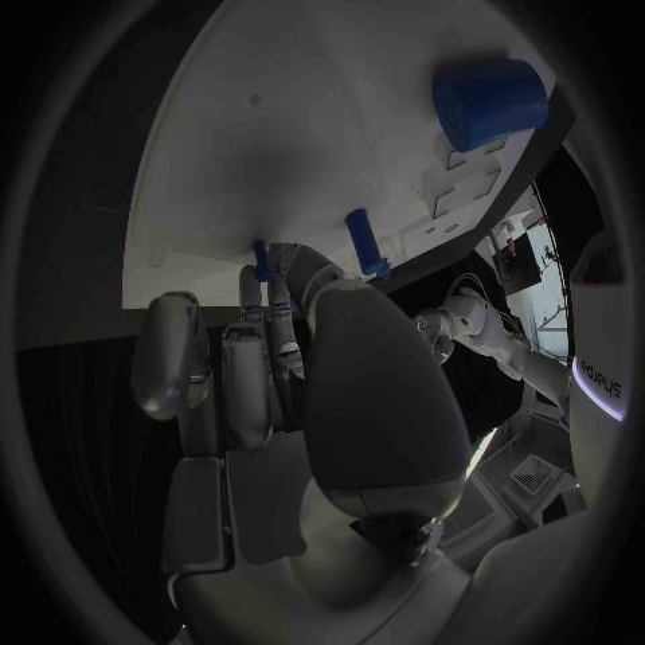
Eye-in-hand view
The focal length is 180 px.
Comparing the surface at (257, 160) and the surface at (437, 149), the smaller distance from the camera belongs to the surface at (257, 160).
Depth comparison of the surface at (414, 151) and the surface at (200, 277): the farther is the surface at (200, 277).
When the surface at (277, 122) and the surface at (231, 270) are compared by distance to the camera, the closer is the surface at (277, 122).
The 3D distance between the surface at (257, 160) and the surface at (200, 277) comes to 11.7 centimeters.
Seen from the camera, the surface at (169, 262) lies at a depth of 10.6 centimeters.
